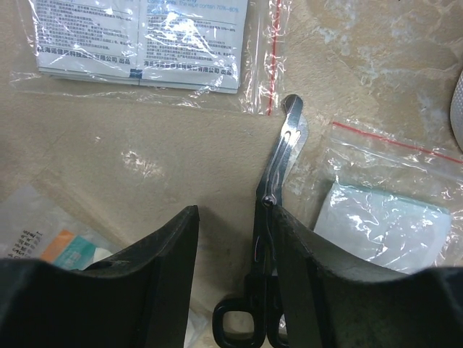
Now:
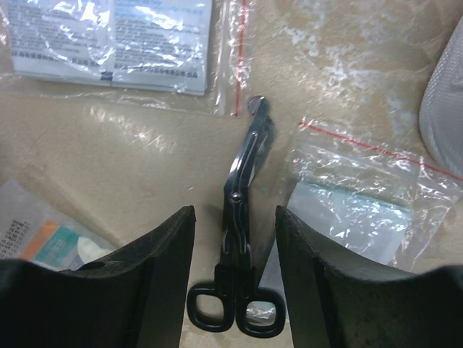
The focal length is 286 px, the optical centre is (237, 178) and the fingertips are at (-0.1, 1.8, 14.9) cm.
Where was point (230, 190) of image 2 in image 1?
[262, 193]
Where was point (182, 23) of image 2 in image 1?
[218, 20]
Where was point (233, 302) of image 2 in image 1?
[265, 315]
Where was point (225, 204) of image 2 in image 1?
[257, 208]
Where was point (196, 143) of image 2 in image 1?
[226, 144]
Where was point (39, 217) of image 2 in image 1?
[53, 226]
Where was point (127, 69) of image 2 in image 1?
[158, 66]
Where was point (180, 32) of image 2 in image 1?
[215, 28]
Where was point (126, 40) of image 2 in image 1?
[158, 36]
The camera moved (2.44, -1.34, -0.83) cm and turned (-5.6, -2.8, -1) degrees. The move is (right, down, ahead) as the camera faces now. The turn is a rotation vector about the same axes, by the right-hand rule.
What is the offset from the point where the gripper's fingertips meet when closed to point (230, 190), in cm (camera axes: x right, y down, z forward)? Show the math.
Same point in image 1: (262, 193)
Lens distortion: small
Corrected for the turn = (262, 193) rotated by (5.6, 2.8, 1) degrees = (276, 166)
Shift in x = 276 - 230 = 46 px
Pixels from centre = 276 - 237 = 39 px
Depth = (focal length * move right - pixels from centre * move ahead) / shift = (286 * 2.44 - 39 * (-0.83)) / 46 = (697.84 - (-32.37)) / 46 = 730.21 / 46 = 15.9 cm
Right of the camera = (x - centre x) * depth / focal length = (230 - 237) * 15.9 / 286 = -0.4 cm
Down from the camera = (y - centre y) * depth / focal length = (190 - 178) * 15.9 / 286 = 0.7 cm
Offset = (right, down, depth) - fingertips = (-0.4, 0.7, 15.9) - (-0.1, 1.8, 14.9) = (-0.3, -1.1, 1.0) cm
Between the fingers? maybe
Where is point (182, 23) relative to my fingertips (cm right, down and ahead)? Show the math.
Same point in image 1: (218, 20)
Lens distortion: small
Corrected for the turn = (218, 20) rotated by (5.6, 2.8, 1) degrees = (234, -19)
Shift in x = 234 - 182 = 52 px
Pixels from centre = 234 - 237 = -3 px
Depth = (focal length * move right - pixels from centre * move ahead) / shift = (286 * 2.44 - (-3) * (-0.83)) / 52 = (697.84 - 2.49) / 52 = 695.35 / 52 = 13.4 cm
Right of the camera = (x - centre x) * depth / focal length = (182 - 237) * 13.4 / 286 = -2.6 cm
Down from the camera = (y - centre y) * depth / focal length = (23 - 178) * 13.4 / 286 = -7.3 cm
Offset = (right, down, depth) - fingertips = (-2.6, -7.3, 13.4) - (-0.1, 1.8, 14.9) = (-2.5, -9.1, -1.5) cm
Between the fingers? no
